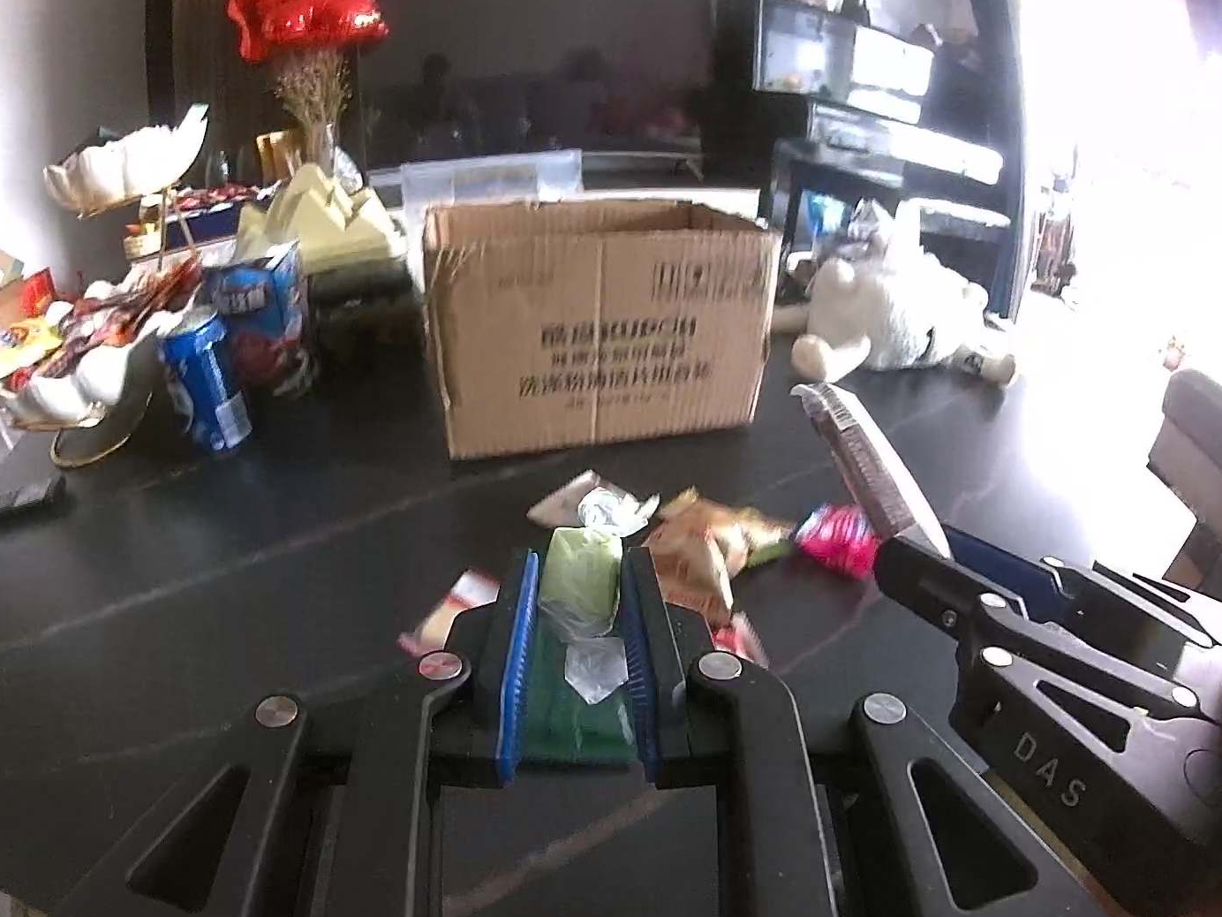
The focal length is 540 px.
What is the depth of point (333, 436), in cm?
40.0
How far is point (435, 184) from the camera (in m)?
0.531
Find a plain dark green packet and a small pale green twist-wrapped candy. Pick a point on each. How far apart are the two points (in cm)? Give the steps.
Plain dark green packet: pixel (567, 729), depth ≈ 21.0 cm
Small pale green twist-wrapped candy: pixel (582, 561), depth ≈ 12.1 cm
Difference across the image ≈ 10.1 cm
Depth difference = 21.0 - 12.1 = 8.9 cm
Straight-line distance = sqrt(difference across the image^2 + depth difference^2) = sqrt(10.1^2 + 8.9^2) = 13.5 cm
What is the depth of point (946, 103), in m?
1.614
